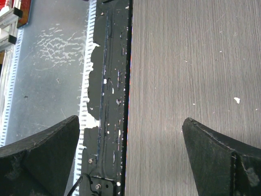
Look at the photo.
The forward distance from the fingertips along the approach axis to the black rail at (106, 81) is 0.204 m.
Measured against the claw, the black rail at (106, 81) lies left.
